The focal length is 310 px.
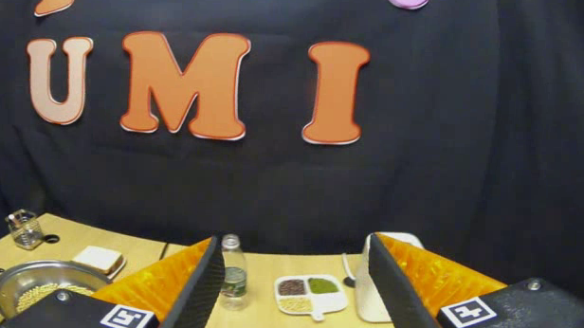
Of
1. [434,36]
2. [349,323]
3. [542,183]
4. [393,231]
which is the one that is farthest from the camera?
[393,231]

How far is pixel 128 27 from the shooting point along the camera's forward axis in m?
0.650

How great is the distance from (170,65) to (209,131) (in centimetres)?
21.7

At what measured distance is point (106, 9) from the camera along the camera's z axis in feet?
2.050

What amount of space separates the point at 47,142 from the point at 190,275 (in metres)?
0.906

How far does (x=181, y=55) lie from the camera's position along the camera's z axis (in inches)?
27.09

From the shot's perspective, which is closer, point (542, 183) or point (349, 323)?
point (349, 323)

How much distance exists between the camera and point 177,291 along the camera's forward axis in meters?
0.101

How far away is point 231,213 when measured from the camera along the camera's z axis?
0.839 m

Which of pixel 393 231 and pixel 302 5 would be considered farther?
pixel 393 231

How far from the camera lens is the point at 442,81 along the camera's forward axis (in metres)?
0.784

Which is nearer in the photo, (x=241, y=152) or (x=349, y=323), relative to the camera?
(x=349, y=323)

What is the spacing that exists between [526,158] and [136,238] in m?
1.139

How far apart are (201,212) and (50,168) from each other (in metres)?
0.503

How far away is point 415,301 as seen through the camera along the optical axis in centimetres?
9.1

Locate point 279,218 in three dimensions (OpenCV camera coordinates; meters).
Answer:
(-0.035, 0.177, 0.851)

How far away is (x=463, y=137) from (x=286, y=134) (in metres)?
0.543

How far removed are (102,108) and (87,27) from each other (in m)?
0.273

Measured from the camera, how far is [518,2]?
25.99 inches

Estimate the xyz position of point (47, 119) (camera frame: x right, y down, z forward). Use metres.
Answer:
(-0.723, -0.104, 0.679)

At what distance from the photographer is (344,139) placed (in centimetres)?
80.4

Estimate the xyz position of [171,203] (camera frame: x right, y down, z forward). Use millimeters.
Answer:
(-337, 137, 809)

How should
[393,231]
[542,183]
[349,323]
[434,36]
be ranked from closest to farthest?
1. [349,323]
2. [542,183]
3. [434,36]
4. [393,231]
